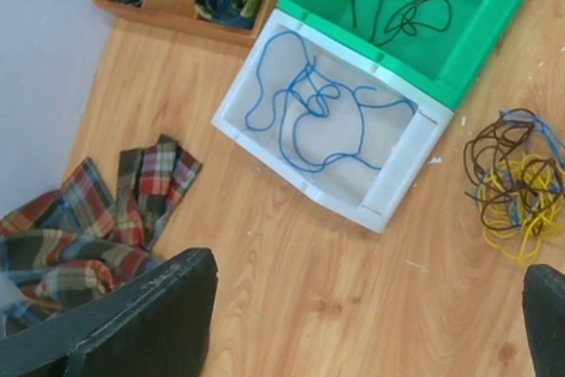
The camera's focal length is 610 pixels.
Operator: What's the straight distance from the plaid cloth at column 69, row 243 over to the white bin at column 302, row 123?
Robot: 315 mm
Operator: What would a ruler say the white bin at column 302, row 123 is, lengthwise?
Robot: Best guess, 186 mm.
